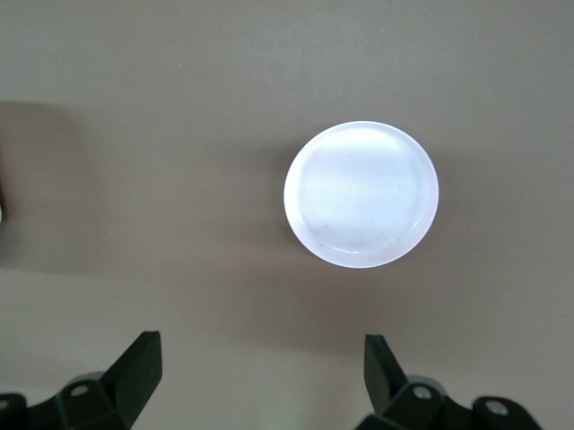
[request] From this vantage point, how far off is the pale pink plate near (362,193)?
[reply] 433 mm
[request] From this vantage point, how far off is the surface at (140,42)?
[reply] 419 mm
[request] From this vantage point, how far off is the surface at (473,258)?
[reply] 441 mm
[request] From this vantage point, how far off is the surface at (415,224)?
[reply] 429 mm
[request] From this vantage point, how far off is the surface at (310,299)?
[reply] 492 mm
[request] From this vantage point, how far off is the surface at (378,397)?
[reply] 126 mm
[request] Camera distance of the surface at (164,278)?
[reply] 517 mm
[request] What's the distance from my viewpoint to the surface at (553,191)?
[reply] 403 mm
